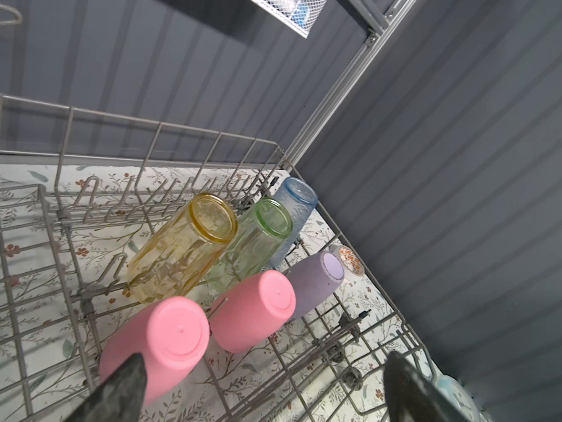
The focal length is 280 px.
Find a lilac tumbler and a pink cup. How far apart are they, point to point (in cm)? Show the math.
Lilac tumbler: at (315, 277), depth ≈ 43.3 cm
Pink cup: at (167, 333), depth ≈ 24.2 cm
Difference in the image plane ≈ 16.2 cm
Depth difference = 43.3 - 24.2 = 19.1 cm
Total distance = √(difference in the image plane² + depth difference²) = √(16.2² + 19.1²) = 25.0 cm
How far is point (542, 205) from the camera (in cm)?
57.8
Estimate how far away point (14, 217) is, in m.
0.372
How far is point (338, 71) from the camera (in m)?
0.789
